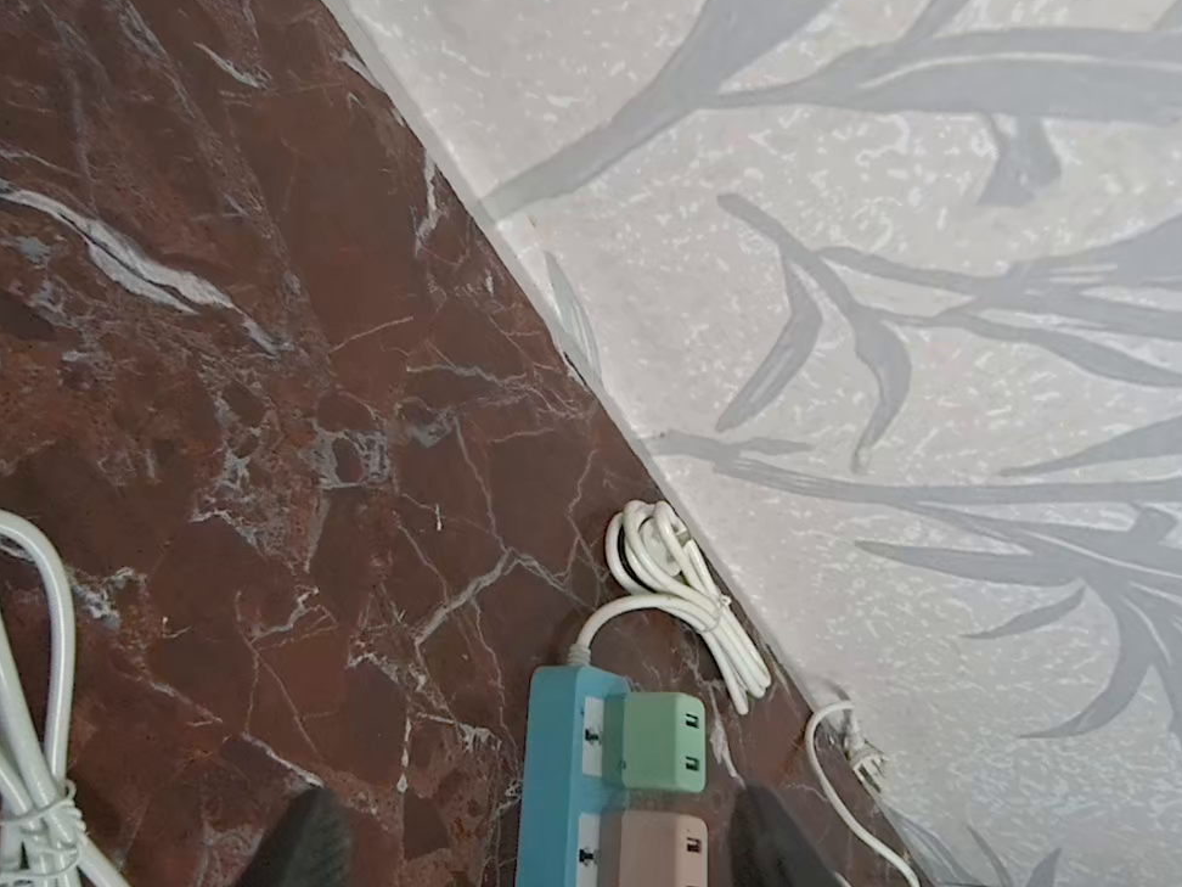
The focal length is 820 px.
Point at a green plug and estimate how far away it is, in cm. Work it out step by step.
Location: (653, 718)
Edge pixels: (606, 742), (705, 742)
Apparent span = 705 − 606 = 99 px
Actual span ≈ 4.9 cm
Distance from the camera = focal length × actual span ÷ apparent span = 820 × 4.9 ÷ 99 = 40.6 cm
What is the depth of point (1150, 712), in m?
0.609
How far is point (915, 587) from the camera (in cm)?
61.2
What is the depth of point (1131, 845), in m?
0.708
